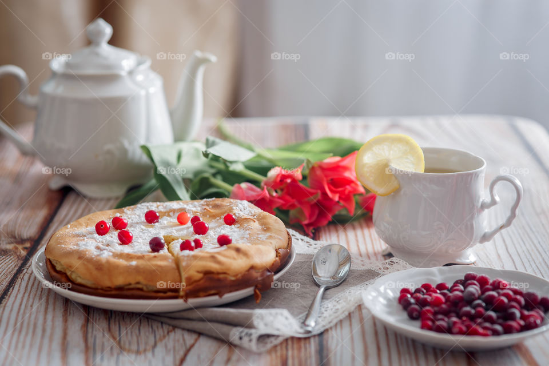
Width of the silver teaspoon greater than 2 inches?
No.
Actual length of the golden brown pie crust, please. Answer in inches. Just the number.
7.6
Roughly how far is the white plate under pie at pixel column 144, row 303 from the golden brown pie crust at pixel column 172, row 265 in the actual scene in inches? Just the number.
1.5
